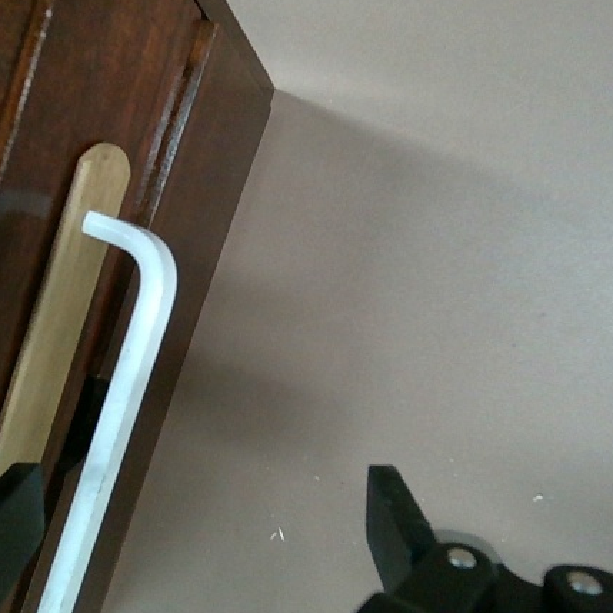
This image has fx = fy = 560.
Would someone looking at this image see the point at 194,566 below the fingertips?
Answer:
Yes.
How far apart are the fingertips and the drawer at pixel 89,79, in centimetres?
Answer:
Looks like 12.3 cm.
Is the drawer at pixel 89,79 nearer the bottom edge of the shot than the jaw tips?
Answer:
No.
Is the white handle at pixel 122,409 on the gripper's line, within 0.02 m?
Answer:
No.
